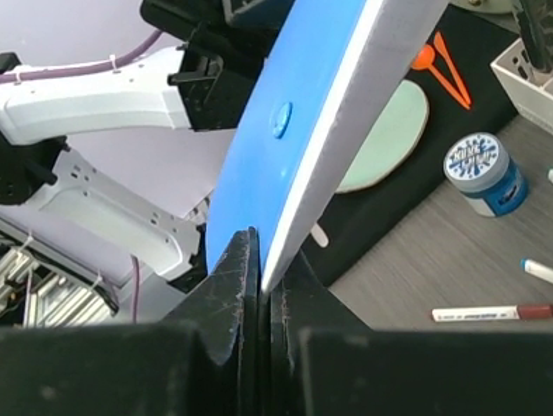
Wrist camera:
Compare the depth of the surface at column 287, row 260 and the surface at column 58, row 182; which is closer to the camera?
the surface at column 287, row 260
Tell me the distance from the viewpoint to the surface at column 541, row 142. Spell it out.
sixty-one centimetres
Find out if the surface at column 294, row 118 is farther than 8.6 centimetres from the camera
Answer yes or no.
yes
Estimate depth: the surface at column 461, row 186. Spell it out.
fifty-seven centimetres
